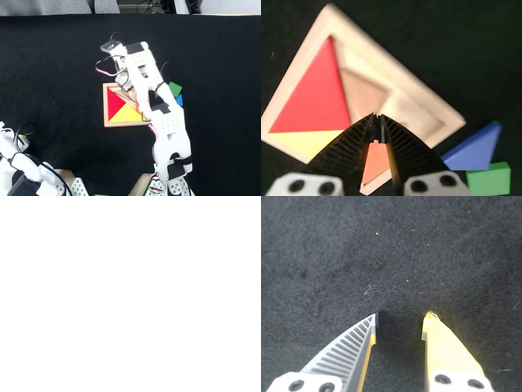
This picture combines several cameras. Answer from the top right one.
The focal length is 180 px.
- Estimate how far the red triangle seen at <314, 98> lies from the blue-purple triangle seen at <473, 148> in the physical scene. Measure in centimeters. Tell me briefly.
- roughly 12.7cm
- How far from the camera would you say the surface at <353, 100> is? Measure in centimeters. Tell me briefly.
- 13.9cm.
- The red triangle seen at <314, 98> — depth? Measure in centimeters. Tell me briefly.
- Estimated at 13.4cm.
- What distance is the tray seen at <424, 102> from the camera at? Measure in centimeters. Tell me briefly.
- Close to 13.2cm.
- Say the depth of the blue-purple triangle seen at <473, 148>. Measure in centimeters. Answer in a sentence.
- It's 14.5cm away.
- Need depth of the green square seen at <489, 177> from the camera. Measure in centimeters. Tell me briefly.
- 16.1cm or so.
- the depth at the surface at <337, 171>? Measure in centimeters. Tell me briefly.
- Estimated at 8.1cm.
